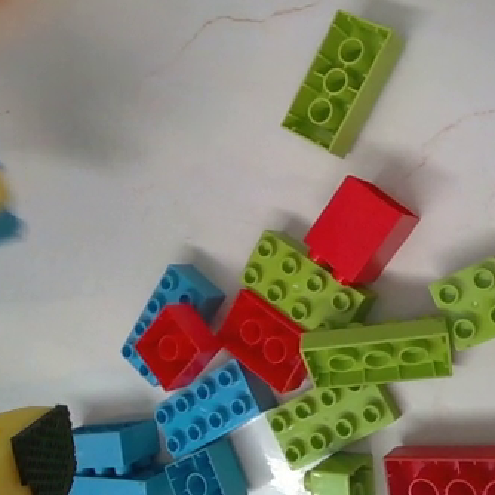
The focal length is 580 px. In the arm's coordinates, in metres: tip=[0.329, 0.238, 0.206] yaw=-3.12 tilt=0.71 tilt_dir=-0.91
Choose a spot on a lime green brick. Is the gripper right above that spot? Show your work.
Lime green brick: pixel (356, 354)
Where the gripper would land: (476, 340)
Error right in the image: about -0.051 m
Error up in the image: about -0.009 m
Image right, in the arm's axes = (cos(yaw), sin(yaw)) = (cos(-3.12), sin(-3.12)) = (-1.000, -0.022)
Image up, in the arm's axes = (-sin(yaw), cos(yaw)) = (0.022, -1.000)
Move = error right * image right + error up * image up = -0.051 * (-1.000, -0.022) + (-0.009) * (0.022, -1.000) = (0.051, 0.010) m
Goal = tip + move = (0.329, 0.238) + (0.051, 0.010) = (0.380, 0.248) m
Distance to move = sqrt(0.051^2 + 0.010^2) = 0.052 m
Lined up (within 0.02 m)? 0.052 >= 0.02, so no
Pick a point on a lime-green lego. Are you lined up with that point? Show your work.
Lime-green lego: pixel (360, 51)
Where the gripper would land: (476, 340)
Error right in the image: about -0.053 m
Error up in the image: about 0.138 m
Image right, in the arm's axes = (cos(yaw), sin(yaw)) = (cos(-3.12), sin(-3.12)) = (-1.000, -0.022)
Image up, in the arm's axes = (-sin(yaw), cos(yaw)) = (0.022, -1.000)
Move = error right * image right + error up * image up = -0.053 * (-1.000, -0.022) + 0.138 * (0.022, -1.000) = (0.056, -0.137) m
Goal = tip + move = (0.329, 0.238) + (0.056, -0.137) = (0.385, 0.101) m
Distance to move = sqrt(0.056^2 + (-0.137)^2) = 0.148 m
Lined up (within 0.02 m)? 0.148 >= 0.02, so no
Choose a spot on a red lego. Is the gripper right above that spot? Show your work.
Red lego: pixel (445, 488)
Where the gripper would land: (476, 340)
Error right in the image: about -0.014 m
Error up in the image: about -0.064 m
Image right, in the arm's axes = (cos(yaw), sin(yaw)) = (cos(-3.12), sin(-3.12)) = (-1.000, -0.022)
Image up, in the arm's axes = (-sin(yaw), cos(yaw)) = (0.022, -1.000)
Move = error right * image right + error up * image up = -0.014 * (-1.000, -0.022) + (-0.064) * (0.022, -1.000) = (0.013, 0.064) m
Goal = tip + move = (0.329, 0.238) + (0.013, 0.064) = (0.342, 0.302) m
Distance to move = sqrt(0.013^2 + 0.064^2) = 0.065 m
Lined up (within 0.02 m)? 0.065 >= 0.02, so no
